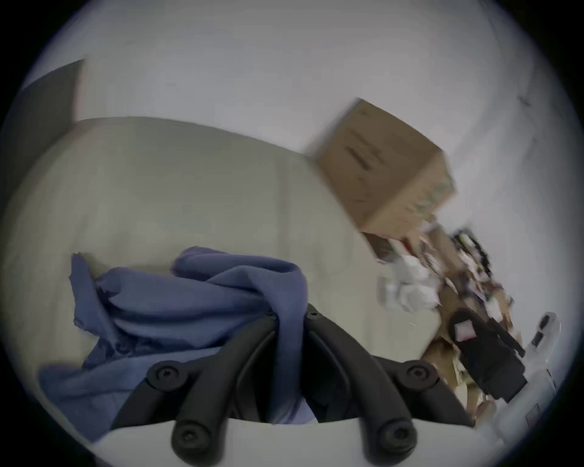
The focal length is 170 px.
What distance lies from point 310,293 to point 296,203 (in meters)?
0.339

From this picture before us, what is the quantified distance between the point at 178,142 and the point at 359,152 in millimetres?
782

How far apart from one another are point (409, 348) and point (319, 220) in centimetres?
58.8

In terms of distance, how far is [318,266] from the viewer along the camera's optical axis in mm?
471

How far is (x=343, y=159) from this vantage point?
0.797 metres

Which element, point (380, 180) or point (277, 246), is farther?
point (380, 180)

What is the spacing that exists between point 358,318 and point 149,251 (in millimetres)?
525

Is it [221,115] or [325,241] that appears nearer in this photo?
[325,241]

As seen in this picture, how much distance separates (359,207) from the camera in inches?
27.63

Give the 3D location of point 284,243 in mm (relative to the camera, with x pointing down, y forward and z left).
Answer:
(25, 462, 21)

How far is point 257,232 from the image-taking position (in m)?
0.438

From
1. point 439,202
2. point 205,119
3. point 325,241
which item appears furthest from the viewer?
point 439,202

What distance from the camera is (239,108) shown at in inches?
26.29

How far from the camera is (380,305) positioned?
505 mm

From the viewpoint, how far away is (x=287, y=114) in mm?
768

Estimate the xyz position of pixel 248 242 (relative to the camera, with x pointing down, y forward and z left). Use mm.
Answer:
(20, 403, 104)

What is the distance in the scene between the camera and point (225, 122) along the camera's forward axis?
0.702 meters

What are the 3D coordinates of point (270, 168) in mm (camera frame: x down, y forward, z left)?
(-283, 704, 93)

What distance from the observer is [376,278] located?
23.15 inches

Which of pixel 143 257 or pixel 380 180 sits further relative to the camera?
pixel 380 180

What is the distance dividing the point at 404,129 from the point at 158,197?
2.873ft

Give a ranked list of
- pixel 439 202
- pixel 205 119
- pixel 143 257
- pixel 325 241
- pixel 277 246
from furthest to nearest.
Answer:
pixel 439 202 → pixel 205 119 → pixel 325 241 → pixel 277 246 → pixel 143 257

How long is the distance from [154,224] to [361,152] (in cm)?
82.8
